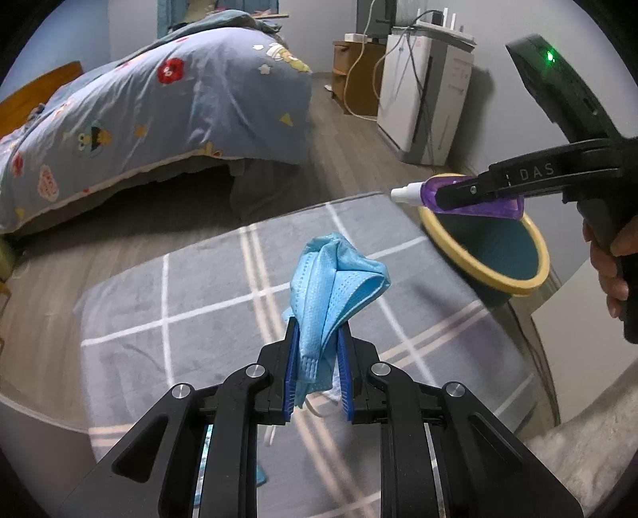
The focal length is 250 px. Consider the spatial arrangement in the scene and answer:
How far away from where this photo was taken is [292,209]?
719 mm

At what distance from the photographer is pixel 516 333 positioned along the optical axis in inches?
18.41

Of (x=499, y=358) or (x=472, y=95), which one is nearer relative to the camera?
(x=499, y=358)

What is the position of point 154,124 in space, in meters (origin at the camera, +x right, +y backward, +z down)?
(-0.423, -0.448, -0.357)

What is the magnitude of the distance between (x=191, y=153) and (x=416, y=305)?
2.002 feet

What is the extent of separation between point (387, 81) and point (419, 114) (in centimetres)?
30.8

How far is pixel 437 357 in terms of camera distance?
0.227 m

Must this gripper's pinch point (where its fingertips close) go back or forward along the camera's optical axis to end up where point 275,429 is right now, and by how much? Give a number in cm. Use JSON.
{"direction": "forward", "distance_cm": 5.4}

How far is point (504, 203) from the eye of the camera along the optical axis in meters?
0.133

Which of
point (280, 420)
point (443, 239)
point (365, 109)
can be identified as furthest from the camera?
point (365, 109)

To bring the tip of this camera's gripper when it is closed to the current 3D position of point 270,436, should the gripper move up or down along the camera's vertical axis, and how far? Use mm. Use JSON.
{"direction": "down", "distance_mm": 123}

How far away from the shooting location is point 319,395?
20.6 cm

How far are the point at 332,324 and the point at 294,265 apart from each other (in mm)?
203

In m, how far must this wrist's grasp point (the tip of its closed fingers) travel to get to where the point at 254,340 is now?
0.136

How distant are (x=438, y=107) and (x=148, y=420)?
1.088m

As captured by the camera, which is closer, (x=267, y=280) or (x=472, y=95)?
(x=267, y=280)

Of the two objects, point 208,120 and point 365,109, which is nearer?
point 208,120

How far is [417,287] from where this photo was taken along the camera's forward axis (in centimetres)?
28.1

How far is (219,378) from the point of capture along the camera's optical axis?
0.689ft

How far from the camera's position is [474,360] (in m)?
0.219

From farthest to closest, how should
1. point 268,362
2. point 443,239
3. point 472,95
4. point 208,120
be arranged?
point 472,95, point 208,120, point 443,239, point 268,362

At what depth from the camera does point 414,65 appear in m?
0.645

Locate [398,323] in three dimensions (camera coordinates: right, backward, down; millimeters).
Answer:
(86, -253, 66)

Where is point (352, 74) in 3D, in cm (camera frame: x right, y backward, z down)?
(19.7, -112.9, -111.4)

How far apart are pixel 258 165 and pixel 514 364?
2.297ft

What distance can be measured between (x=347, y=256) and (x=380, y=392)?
0.070 meters

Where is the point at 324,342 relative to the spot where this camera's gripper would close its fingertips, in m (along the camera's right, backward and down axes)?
(0.003, 0.031, -0.002)
